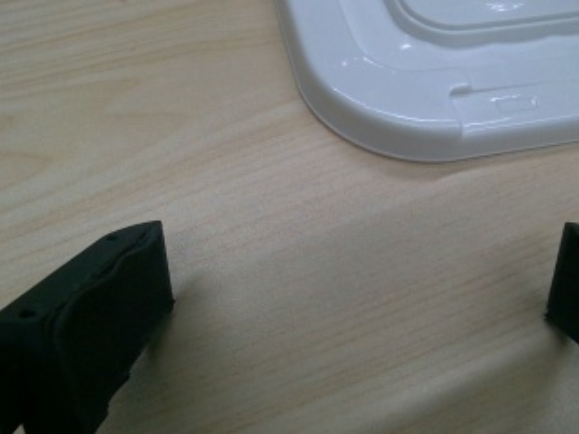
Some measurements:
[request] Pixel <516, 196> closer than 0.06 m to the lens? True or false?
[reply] false
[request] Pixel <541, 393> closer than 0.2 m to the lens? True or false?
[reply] true
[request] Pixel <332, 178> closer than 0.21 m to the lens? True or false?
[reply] true
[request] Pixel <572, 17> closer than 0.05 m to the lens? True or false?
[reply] false
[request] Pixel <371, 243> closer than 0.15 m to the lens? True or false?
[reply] true
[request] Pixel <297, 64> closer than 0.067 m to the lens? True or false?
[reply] false
